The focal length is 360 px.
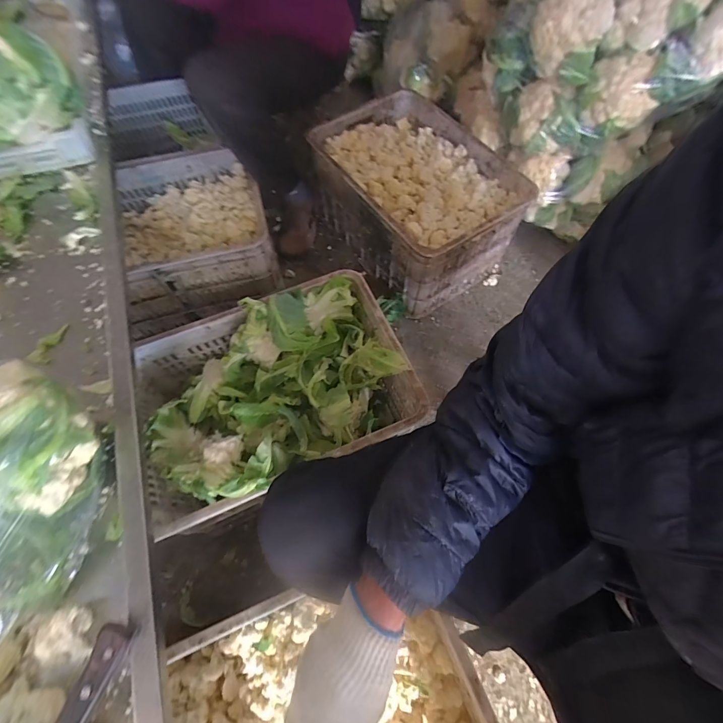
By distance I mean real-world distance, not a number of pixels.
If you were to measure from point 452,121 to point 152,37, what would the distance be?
0.847m

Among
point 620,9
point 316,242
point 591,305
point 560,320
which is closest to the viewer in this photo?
point 591,305

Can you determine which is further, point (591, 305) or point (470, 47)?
point (470, 47)

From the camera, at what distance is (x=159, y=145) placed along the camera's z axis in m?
1.288

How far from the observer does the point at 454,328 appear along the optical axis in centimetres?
101.2

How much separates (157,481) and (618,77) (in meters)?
1.222

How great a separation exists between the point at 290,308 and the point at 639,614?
24.53 inches

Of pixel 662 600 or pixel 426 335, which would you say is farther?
pixel 426 335

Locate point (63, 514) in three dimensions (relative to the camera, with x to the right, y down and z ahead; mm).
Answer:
(-354, 181, 426)

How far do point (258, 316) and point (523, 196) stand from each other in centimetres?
69.9

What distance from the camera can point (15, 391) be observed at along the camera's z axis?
0.375m

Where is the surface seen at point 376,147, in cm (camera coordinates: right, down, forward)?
(4.3, -60.0, 100.5)

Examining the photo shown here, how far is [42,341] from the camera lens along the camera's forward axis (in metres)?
0.564

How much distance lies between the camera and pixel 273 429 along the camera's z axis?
69.2 cm

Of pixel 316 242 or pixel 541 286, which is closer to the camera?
pixel 541 286

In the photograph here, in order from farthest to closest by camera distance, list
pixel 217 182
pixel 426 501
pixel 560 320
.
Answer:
pixel 217 182 > pixel 426 501 > pixel 560 320

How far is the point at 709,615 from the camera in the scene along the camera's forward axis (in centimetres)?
20.0

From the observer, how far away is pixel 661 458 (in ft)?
0.697

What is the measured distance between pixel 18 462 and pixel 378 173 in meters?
0.926

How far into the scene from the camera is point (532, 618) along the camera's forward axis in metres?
0.360

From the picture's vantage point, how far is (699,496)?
191 millimetres

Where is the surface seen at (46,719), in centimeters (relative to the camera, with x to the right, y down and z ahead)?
(-30.8, 35.1, 35.1)

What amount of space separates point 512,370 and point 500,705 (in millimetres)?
764
